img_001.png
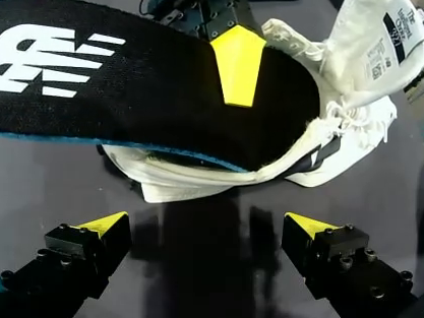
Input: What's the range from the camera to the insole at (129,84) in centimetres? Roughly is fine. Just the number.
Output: 7
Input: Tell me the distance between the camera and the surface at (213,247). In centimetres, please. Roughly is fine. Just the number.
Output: 18
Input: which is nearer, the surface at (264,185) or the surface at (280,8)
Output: surface at (264,185)
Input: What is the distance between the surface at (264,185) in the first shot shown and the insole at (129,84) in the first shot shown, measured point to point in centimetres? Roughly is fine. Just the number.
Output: 16
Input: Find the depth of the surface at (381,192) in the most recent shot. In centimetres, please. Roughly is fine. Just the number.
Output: 20
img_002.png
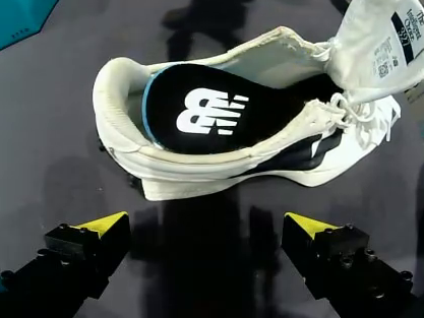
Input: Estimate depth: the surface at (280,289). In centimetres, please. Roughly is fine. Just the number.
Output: 17
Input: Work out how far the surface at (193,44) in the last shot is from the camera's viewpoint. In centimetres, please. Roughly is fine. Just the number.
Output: 24
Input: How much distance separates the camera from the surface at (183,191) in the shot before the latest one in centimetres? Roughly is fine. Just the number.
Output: 18
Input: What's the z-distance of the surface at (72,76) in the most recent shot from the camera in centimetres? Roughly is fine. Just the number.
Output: 22
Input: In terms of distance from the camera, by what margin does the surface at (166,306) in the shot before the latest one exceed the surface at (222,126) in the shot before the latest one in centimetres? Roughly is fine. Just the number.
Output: 7
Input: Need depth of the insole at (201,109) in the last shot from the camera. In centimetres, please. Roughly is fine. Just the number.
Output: 13
